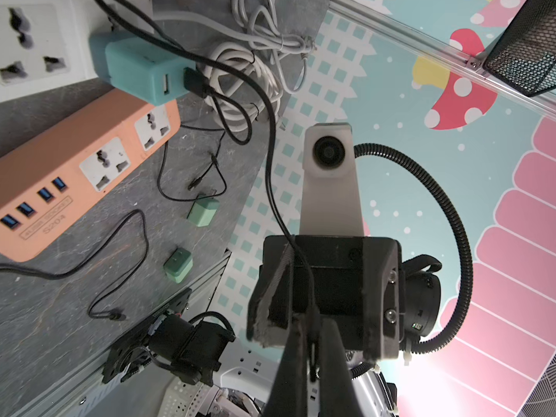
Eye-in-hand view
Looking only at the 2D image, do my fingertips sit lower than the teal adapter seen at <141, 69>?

yes

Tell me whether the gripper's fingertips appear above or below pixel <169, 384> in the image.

above

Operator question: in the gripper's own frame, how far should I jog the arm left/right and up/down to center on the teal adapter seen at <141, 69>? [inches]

4.0in left and 3.1in up

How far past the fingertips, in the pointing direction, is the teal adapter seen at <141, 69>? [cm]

10.5cm

